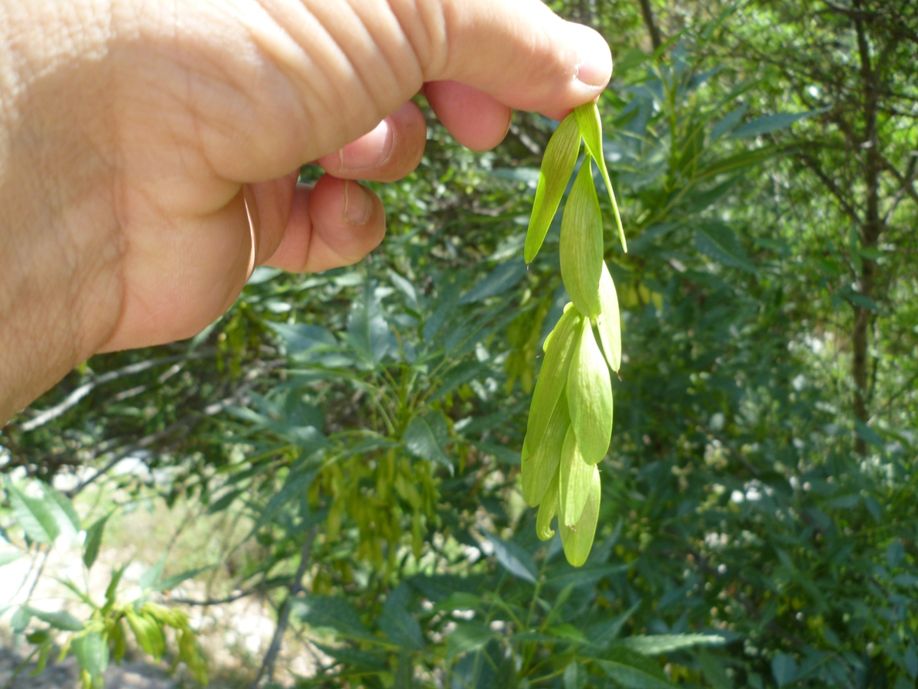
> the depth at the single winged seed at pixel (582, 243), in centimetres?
It's 21.1 cm away.
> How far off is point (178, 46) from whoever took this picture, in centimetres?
About 25.8 cm.
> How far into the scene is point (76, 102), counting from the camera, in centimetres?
It's 26.0 cm away.
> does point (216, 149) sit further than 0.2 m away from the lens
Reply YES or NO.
YES
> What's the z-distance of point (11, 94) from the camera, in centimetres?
Maybe 25.1 cm.
